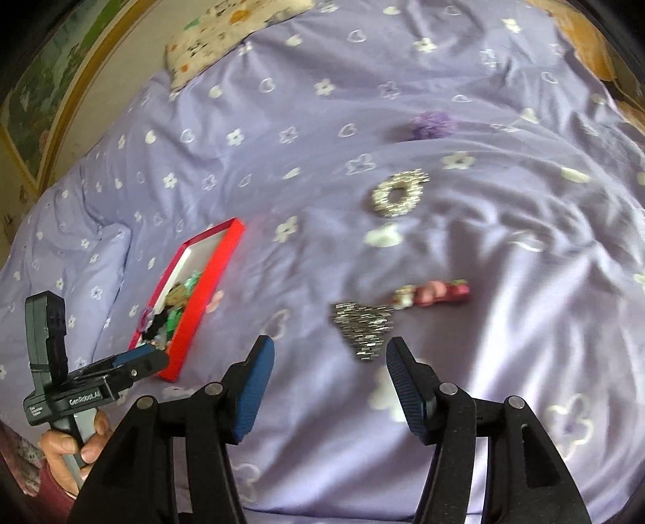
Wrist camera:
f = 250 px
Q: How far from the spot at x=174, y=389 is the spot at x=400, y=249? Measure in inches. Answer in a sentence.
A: The real-world distance between the spot at x=400, y=249 and the spot at x=174, y=389 is approximately 11in.
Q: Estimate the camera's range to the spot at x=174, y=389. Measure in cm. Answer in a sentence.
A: The spot at x=174, y=389 appears at a camera distance of 22cm.
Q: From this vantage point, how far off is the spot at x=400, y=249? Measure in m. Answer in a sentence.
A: The estimated depth of the spot at x=400, y=249 from the camera is 0.22m.
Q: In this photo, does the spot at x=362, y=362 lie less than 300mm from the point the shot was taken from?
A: yes
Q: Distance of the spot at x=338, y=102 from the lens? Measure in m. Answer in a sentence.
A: The depth of the spot at x=338, y=102 is 0.44m.
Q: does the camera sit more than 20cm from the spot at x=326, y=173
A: yes
